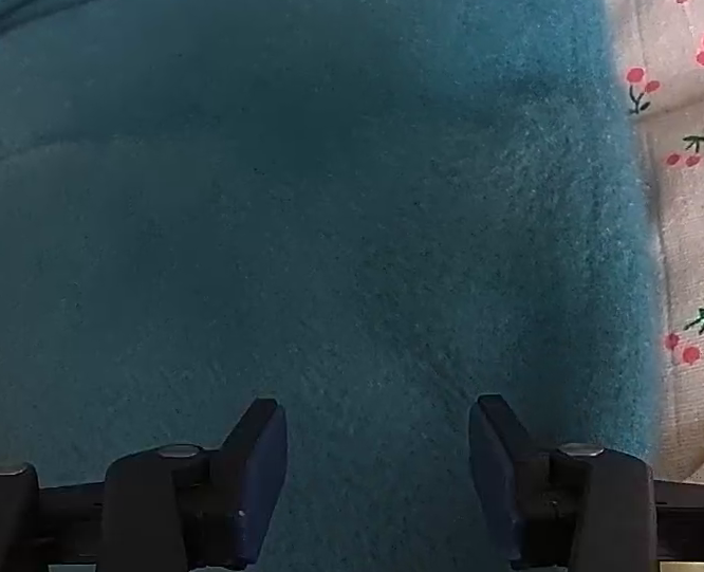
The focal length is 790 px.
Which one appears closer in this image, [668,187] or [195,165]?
[668,187]

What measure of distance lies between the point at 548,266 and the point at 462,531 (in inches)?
2.51

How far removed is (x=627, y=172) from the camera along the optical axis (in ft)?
0.613

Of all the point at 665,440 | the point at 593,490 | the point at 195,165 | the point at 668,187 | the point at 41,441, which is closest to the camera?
the point at 593,490

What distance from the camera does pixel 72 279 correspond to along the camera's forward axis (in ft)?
0.773

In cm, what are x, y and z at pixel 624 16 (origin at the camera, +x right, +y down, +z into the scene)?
(8.8, -8.6, 23.4)

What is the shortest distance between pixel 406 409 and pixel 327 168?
7.7 centimetres

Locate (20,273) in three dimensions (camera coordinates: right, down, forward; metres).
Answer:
(-0.109, -0.003, 0.244)

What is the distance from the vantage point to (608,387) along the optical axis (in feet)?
0.526

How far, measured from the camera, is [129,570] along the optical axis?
70mm

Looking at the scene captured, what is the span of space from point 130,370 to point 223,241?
4.5 centimetres

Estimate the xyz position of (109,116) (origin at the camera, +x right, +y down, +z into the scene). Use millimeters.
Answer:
(-88, -60, 271)

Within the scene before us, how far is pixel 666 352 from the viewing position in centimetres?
16.4

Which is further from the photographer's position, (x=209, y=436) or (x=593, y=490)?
(x=209, y=436)

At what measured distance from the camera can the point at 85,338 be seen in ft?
0.735

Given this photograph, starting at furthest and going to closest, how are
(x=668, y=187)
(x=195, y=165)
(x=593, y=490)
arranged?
1. (x=195, y=165)
2. (x=668, y=187)
3. (x=593, y=490)

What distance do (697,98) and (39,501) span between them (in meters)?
0.195

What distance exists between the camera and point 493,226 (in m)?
0.194

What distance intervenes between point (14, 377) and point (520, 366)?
15.1 centimetres

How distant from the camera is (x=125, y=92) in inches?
10.82

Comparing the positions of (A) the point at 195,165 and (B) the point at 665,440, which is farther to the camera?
(A) the point at 195,165

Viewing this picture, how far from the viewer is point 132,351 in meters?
0.216

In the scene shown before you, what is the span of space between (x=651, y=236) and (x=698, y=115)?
1.73 inches
